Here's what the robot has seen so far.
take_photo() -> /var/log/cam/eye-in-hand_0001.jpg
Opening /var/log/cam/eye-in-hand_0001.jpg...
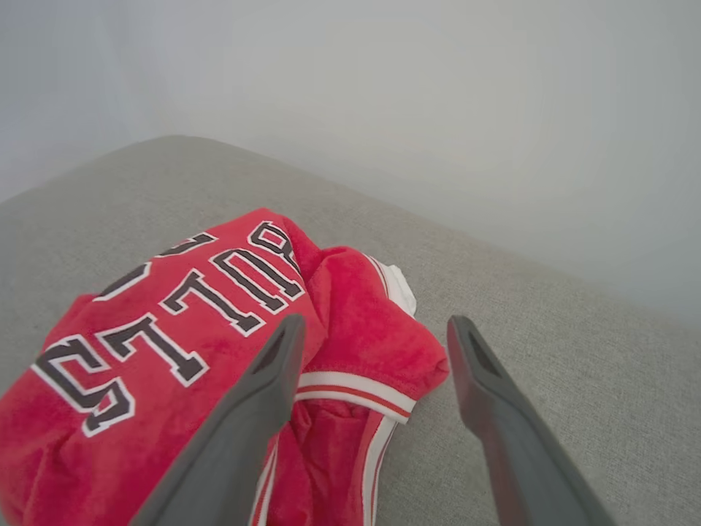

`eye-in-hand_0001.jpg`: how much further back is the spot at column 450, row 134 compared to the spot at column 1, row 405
36.0 cm
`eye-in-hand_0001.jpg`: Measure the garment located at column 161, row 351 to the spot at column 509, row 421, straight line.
16.2 cm
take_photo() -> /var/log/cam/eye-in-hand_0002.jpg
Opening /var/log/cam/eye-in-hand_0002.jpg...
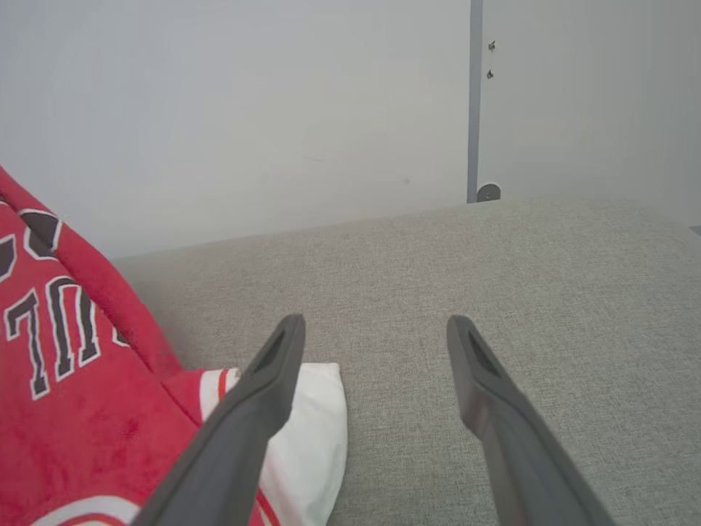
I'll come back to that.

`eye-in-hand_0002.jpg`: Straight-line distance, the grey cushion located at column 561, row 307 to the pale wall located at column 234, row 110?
48.7 cm
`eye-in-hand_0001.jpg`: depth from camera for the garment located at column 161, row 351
17.4 cm
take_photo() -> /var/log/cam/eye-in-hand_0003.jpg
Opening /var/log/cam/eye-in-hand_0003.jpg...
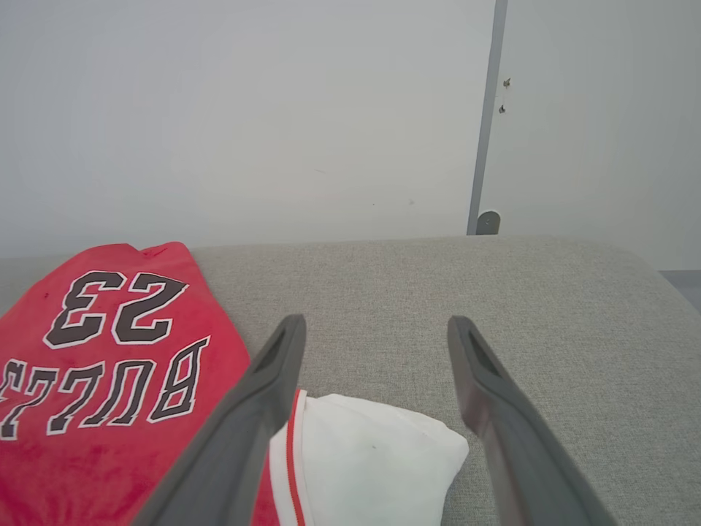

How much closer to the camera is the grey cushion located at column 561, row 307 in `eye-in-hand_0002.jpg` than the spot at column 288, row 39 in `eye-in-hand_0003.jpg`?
23.8 cm
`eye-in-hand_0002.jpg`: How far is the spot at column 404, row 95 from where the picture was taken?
51.6 cm
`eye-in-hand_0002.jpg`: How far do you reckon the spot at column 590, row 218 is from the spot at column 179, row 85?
53.0 cm
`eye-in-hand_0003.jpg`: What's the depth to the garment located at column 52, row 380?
24.6 cm
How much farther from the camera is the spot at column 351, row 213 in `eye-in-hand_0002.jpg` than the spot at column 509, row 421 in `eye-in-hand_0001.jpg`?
54.6 cm
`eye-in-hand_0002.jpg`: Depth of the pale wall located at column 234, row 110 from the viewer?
52.9 cm
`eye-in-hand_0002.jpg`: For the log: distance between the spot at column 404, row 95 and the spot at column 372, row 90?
4.6 cm
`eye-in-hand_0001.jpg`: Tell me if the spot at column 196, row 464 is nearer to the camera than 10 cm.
yes
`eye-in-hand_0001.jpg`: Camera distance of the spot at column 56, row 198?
47.0 cm
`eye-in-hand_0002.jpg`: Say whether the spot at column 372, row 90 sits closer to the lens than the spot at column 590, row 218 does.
no
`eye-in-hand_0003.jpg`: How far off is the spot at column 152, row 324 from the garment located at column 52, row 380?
7.1 cm
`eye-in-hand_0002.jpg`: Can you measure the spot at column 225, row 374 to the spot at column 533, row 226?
30.2 cm
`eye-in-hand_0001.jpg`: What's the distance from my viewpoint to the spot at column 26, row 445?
14.6 cm
